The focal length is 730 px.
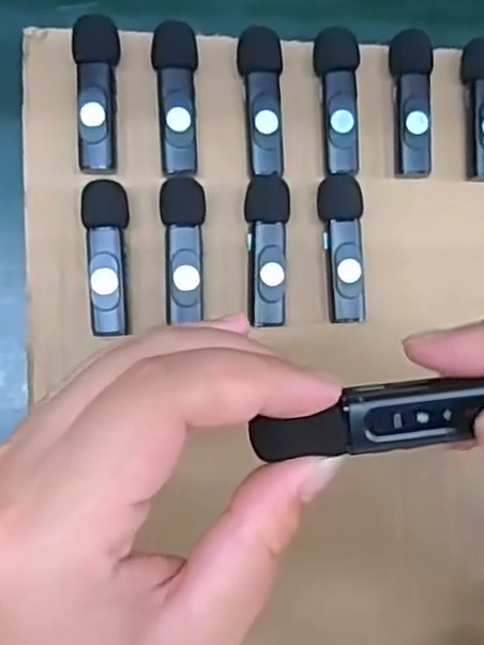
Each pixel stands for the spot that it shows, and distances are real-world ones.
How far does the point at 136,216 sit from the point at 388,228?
115 mm

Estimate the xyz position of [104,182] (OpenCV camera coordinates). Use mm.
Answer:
(-57, -59, 310)

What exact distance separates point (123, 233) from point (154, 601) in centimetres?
19.3

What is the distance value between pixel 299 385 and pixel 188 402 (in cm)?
2.6

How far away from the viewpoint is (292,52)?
332 mm

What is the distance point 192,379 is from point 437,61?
25.9cm

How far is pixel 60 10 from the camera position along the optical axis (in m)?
0.325

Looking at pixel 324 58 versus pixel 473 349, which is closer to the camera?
pixel 473 349

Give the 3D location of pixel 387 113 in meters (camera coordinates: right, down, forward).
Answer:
(0.068, -0.096, 0.338)

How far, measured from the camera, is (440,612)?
32.4 cm

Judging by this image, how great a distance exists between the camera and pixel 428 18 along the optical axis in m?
0.366

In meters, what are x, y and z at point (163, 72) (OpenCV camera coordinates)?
(-0.033, -0.107, 0.315)

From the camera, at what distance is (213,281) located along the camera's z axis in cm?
32.5

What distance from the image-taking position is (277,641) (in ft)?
1.042

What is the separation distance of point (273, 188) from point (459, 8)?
146 millimetres

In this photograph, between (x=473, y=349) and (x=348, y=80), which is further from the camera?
(x=348, y=80)

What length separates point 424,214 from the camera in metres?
0.342

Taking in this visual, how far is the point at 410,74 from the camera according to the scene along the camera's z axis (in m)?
0.327

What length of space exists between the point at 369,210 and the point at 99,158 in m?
0.124

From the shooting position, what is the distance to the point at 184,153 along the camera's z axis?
315mm
